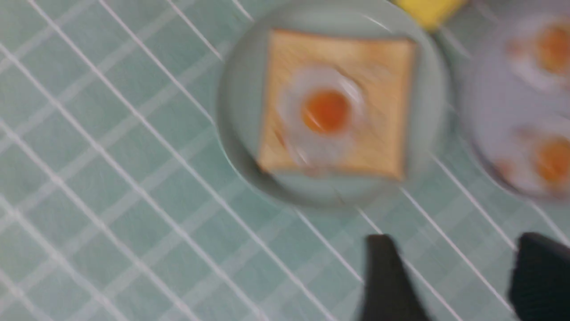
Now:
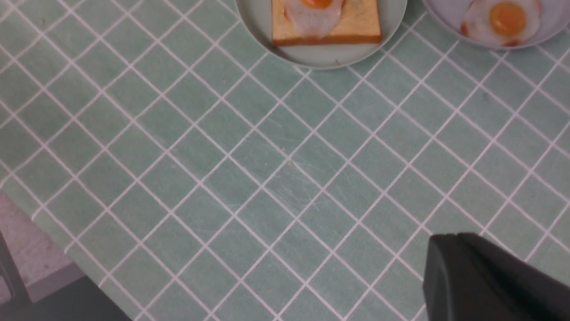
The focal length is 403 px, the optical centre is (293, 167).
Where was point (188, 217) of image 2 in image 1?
out of view
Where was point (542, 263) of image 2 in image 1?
out of view
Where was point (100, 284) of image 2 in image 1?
out of view
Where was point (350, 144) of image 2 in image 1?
[344, 310]
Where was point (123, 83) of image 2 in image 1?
[46, 202]
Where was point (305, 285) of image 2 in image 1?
out of view
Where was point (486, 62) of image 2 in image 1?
[522, 212]
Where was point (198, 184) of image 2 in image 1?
out of view
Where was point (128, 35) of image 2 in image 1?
[55, 129]
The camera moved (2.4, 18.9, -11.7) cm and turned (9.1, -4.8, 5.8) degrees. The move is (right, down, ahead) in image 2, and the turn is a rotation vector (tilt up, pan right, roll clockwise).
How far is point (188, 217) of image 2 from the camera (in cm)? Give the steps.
Match in image 1: out of view, so can't triangulate
Estimated depth ≈ 40.9 cm
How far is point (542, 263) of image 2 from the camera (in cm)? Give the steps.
Match in image 1: out of view, so can't triangulate
Estimated depth ≈ 40.0 cm
